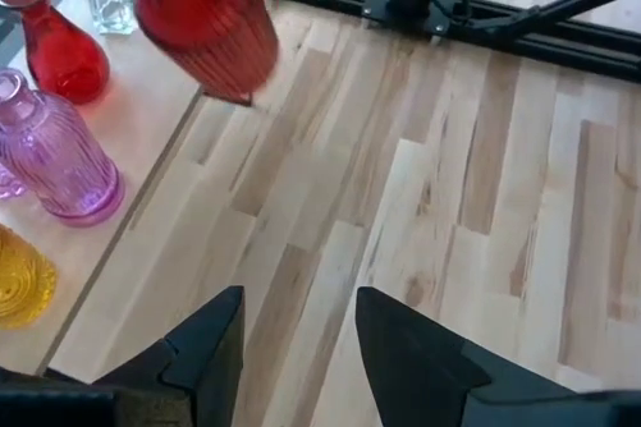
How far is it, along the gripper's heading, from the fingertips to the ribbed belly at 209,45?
approximately 4.9 inches
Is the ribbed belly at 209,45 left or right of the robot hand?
left
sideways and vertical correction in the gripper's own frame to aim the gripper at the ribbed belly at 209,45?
left by 1.6 inches, then up by 2.9 inches
